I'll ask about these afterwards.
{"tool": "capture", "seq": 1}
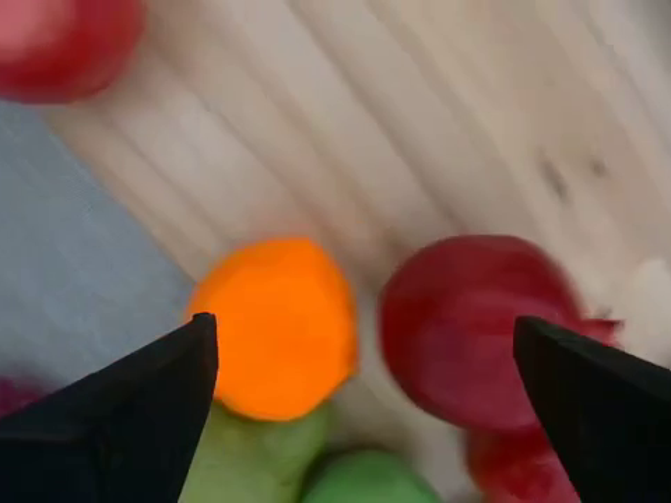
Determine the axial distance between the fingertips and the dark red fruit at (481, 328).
43 millimetres
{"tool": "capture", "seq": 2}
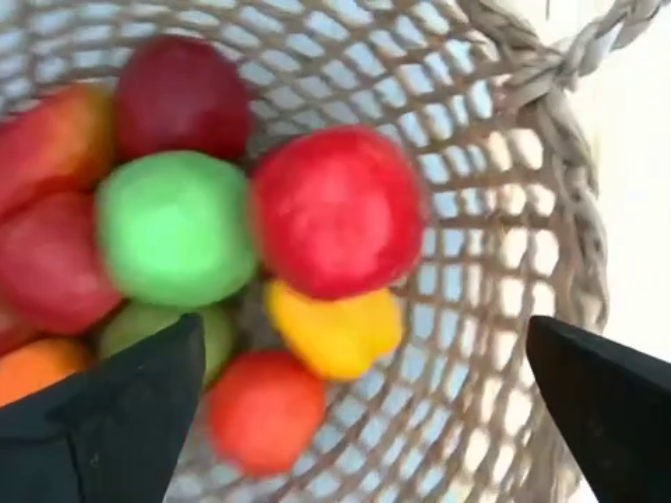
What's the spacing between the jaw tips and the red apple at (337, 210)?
85 millimetres
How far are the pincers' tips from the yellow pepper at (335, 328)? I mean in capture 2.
133 millimetres
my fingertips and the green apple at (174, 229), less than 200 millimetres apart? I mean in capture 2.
Yes
